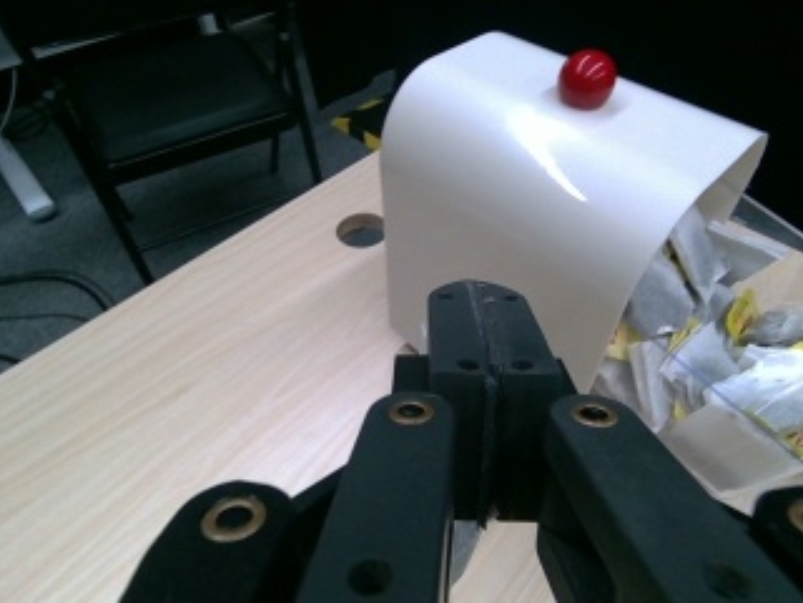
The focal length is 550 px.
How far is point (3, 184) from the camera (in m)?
1.610
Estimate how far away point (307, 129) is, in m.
1.191
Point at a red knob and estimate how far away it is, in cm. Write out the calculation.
Pixel: (590, 71)
Opposite edges: (588, 48), (588, 109)
Span in pixels = 109 - 48 = 61 px
True span: about 2.6 cm
Distance from the camera = focal length * true span / span in pixels = 550 * 2.6 / 61 = 23.4 cm
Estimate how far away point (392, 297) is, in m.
0.382
